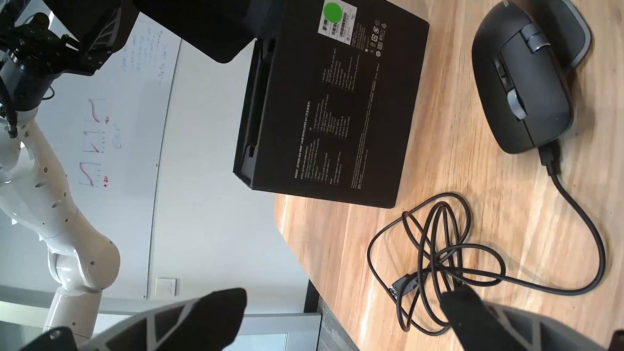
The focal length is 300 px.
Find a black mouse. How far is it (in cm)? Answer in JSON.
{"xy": [523, 89], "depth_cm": 16.7}
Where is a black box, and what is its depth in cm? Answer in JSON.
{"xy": [330, 98], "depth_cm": 27.7}
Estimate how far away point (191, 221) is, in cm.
193.5
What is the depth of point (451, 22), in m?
0.276
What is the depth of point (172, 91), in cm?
178.6
